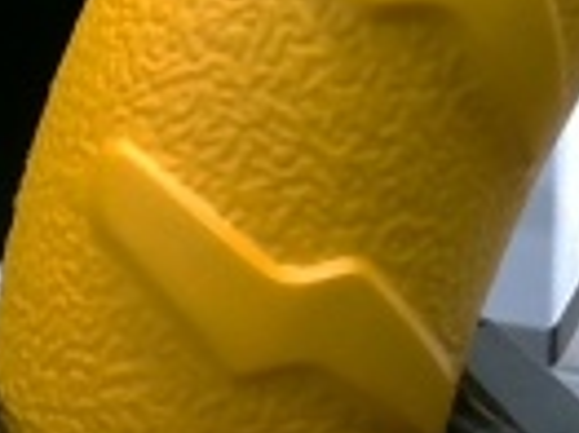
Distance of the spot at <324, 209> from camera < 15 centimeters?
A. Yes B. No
A. Yes
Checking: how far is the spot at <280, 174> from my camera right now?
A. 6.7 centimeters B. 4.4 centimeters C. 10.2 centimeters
A. 6.7 centimeters
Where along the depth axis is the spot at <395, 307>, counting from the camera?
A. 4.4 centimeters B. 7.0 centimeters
B. 7.0 centimeters
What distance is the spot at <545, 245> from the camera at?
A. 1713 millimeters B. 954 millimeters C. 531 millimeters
A. 1713 millimeters
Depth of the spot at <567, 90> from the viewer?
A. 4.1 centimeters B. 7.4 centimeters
B. 7.4 centimeters
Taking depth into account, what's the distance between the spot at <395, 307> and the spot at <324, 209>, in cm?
0.9 centimeters
